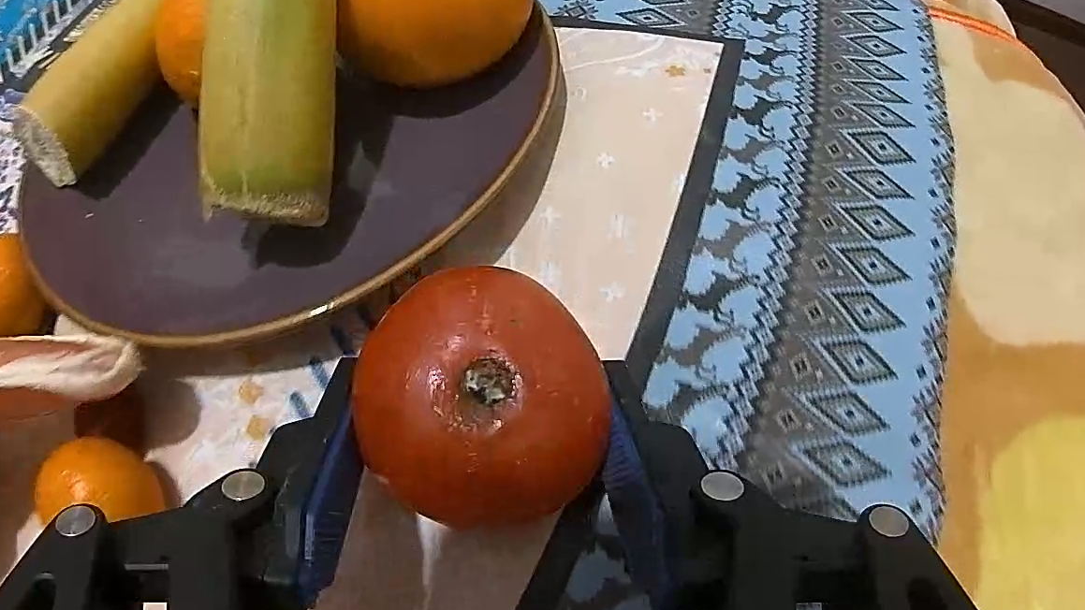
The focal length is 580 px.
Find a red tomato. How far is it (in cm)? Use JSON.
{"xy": [480, 386], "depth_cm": 8.8}
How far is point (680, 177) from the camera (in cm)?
15.5
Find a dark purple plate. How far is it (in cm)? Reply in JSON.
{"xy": [126, 255], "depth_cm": 15.3}
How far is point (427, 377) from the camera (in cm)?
8.9
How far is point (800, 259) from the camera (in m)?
0.135
